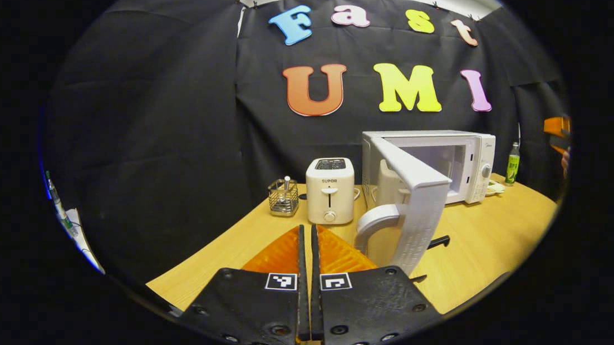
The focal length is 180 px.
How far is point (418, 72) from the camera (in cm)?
71.0
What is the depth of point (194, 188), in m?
0.619
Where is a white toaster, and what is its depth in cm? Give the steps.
Location: (329, 171)
Opposite edges: (307, 190), (353, 190)
Apparent span = 353 − 307 = 46 px
Actual span ≈ 11.5 cm
Depth = focal length × actual span ÷ apparent span = 180 × 11.5 ÷ 46 = 45.0 cm
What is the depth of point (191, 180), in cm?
60.9
